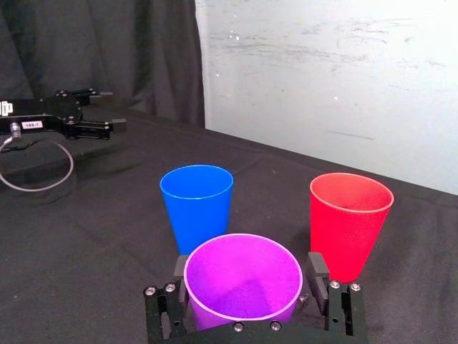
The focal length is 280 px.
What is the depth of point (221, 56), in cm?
88.9
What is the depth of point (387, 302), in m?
0.229
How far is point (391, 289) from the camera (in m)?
0.240
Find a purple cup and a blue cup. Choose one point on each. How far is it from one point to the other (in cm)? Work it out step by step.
Purple cup: pixel (242, 277), depth: about 18.8 cm
Blue cup: pixel (196, 190), depth: about 28.4 cm
Difference across the image: about 6.9 cm
Depth difference = 28.4 - 18.8 = 9.6 cm
Distance = sqrt(difference across the image^2 + depth difference^2) = sqrt(6.9^2 + 9.6^2) = 11.8 cm
